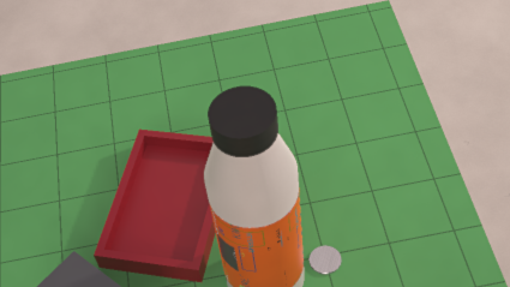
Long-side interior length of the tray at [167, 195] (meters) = 0.09
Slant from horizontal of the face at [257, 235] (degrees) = 90
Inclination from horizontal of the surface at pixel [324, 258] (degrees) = 0
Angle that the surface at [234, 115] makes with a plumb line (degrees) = 90
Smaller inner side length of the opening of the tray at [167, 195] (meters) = 0.05
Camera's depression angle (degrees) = 51
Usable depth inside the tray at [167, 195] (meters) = 0.01
